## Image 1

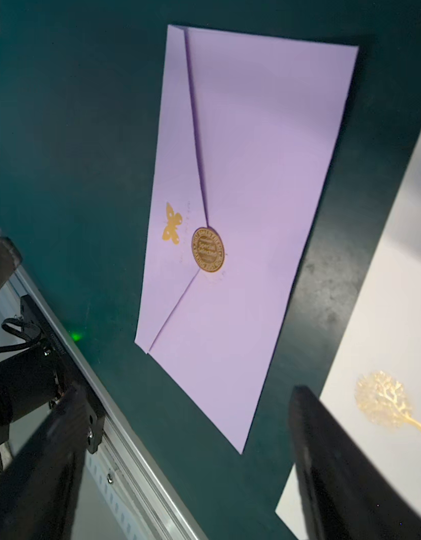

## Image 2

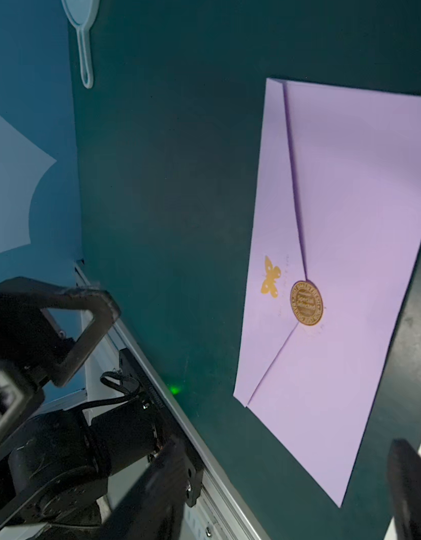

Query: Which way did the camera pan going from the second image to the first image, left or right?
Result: Right.
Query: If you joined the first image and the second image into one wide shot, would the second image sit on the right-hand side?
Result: No.
